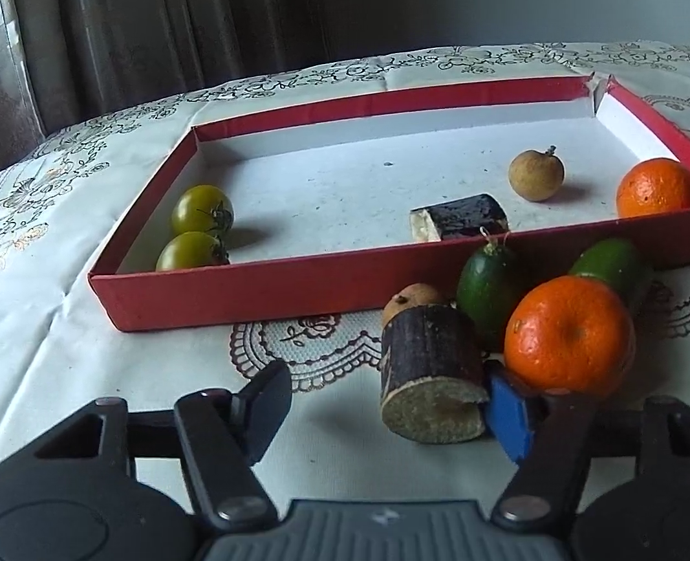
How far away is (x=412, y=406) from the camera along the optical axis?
13.7 cm

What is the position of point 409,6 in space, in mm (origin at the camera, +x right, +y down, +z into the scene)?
(150, -674, 1047)

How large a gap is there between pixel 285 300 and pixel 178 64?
77.4 centimetres

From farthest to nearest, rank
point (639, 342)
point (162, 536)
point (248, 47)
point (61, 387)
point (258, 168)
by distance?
point (248, 47) → point (258, 168) → point (61, 387) → point (639, 342) → point (162, 536)

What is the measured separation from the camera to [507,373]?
0.132 meters

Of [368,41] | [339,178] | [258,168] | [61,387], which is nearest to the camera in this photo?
[61,387]

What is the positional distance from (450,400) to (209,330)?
118 mm

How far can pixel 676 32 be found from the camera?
77.3cm

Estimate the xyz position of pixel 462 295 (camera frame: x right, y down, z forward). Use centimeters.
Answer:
(4.1, 0.5, 16.7)

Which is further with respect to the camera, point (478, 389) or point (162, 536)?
point (478, 389)

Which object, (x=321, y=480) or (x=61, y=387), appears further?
(x=61, y=387)

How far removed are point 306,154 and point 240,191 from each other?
0.059m

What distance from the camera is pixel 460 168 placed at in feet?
0.931

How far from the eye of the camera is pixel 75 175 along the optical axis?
1.376 ft

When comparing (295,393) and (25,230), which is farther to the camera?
(25,230)

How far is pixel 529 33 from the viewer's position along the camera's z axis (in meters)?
0.957

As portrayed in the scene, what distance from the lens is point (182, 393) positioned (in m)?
0.181

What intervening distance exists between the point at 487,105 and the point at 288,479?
0.285 meters

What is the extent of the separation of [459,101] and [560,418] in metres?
0.285

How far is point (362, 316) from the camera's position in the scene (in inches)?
7.91

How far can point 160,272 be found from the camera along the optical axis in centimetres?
18.7

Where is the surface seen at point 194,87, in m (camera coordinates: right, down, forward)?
(-0.293, -0.361, 0.837)

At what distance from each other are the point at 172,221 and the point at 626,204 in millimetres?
226
